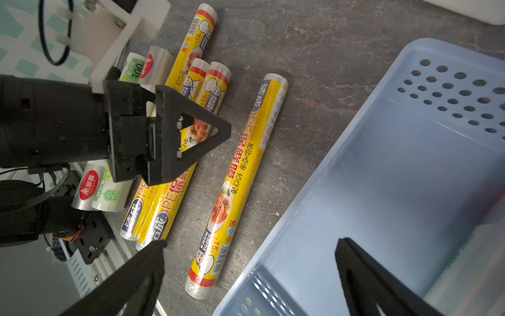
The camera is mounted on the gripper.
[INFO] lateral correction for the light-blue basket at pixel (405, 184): right 19 centimeters
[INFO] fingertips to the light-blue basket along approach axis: 12 centimeters
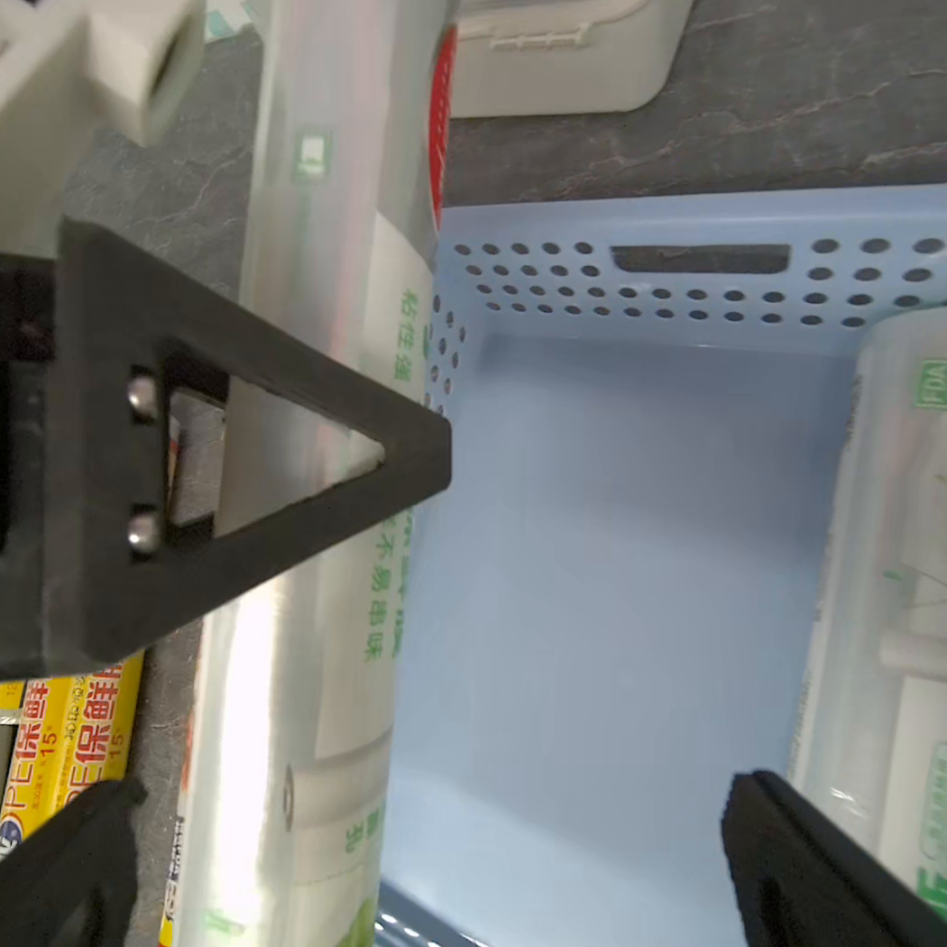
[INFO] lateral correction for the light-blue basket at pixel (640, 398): right 10 centimeters
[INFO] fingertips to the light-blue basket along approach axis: 23 centimeters
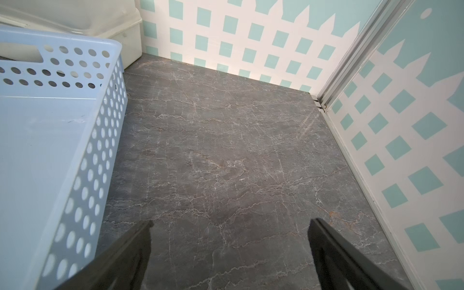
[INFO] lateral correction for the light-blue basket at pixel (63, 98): left 24 centimeters
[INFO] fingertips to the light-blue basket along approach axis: 17 centimeters
